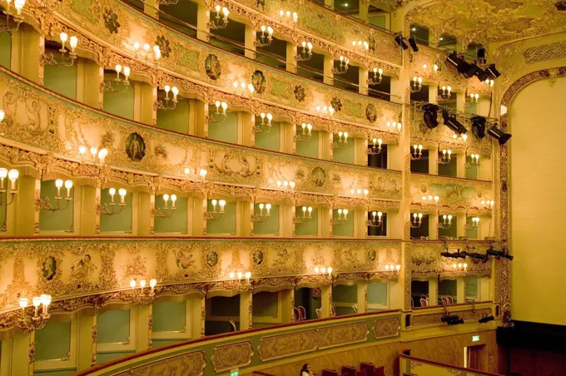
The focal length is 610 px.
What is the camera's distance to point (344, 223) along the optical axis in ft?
71.8

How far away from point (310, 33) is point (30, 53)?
10.8 m

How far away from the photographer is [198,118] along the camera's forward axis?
1656 centimetres

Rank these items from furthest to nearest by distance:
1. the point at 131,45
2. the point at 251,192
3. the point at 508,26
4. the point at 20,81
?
the point at 508,26, the point at 251,192, the point at 131,45, the point at 20,81

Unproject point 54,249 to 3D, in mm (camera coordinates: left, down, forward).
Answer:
(3913, 1048, 10484)

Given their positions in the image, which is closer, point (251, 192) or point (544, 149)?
point (251, 192)

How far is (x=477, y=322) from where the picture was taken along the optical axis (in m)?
24.0

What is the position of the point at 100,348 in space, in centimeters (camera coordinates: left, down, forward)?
(416, 365, 1394)

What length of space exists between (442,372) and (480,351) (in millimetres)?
6261

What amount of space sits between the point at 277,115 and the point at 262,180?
2230mm

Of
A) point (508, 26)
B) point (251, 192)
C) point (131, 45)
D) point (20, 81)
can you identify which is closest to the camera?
point (20, 81)

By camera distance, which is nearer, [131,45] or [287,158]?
[131,45]

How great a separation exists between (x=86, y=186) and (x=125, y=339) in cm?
384

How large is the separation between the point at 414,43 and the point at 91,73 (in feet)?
42.4

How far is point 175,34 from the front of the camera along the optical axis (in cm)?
1505

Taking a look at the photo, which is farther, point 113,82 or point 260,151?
point 260,151

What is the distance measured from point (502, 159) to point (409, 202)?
233 inches

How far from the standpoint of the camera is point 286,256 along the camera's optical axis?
17.8 meters

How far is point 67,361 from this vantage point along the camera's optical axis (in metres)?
12.6

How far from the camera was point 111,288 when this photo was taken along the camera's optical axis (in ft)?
40.6

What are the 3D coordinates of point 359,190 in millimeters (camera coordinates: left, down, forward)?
(-2585, 71, 20781)

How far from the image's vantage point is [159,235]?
14.2 m

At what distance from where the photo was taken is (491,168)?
25.5 metres
